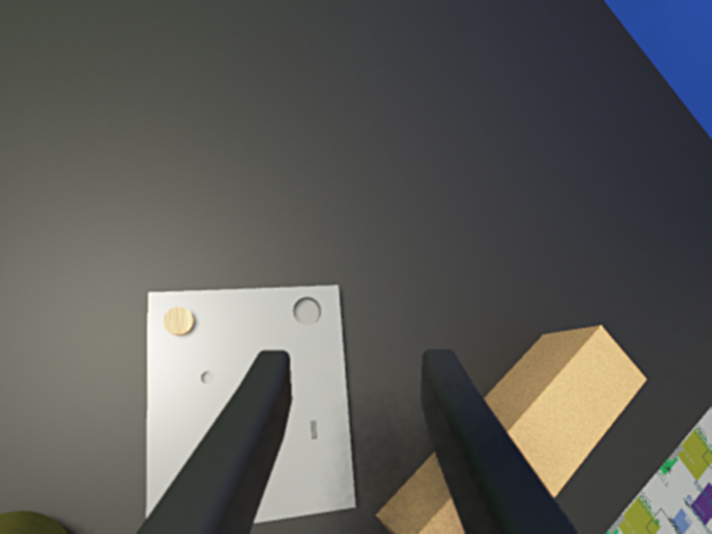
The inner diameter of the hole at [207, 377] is 1.0 centimetres.
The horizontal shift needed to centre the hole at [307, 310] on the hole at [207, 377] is 9.0 centimetres.
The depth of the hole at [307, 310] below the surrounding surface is 1.2 centimetres.
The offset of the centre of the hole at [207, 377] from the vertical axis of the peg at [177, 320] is 4.6 centimetres.
